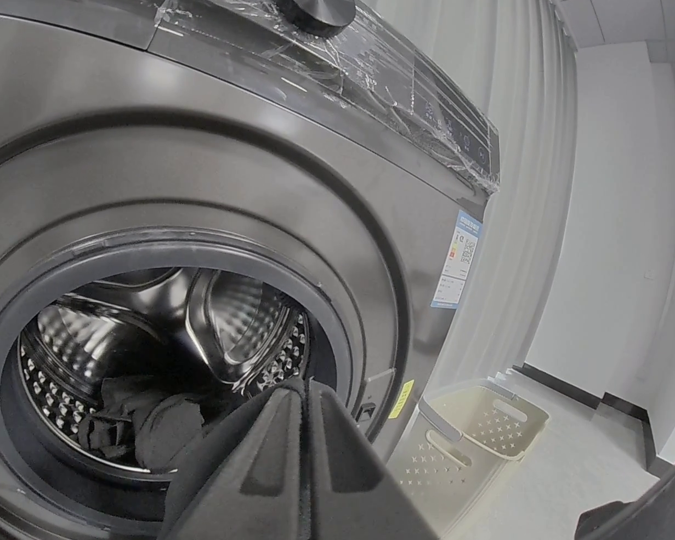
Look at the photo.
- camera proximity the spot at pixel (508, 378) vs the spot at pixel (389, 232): The spot at pixel (389, 232).
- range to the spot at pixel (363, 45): 0.17 m.
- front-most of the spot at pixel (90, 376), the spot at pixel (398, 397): The spot at pixel (398, 397).
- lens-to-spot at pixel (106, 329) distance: 0.38 m.
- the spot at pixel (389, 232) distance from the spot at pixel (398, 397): 0.20 m.
